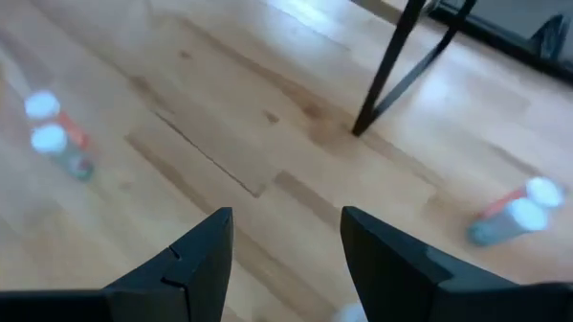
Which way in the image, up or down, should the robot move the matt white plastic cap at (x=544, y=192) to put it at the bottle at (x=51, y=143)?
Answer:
up
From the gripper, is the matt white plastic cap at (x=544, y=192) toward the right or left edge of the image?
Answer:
right
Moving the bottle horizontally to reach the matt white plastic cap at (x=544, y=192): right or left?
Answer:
right
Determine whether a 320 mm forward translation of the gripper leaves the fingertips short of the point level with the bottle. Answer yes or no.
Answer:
No
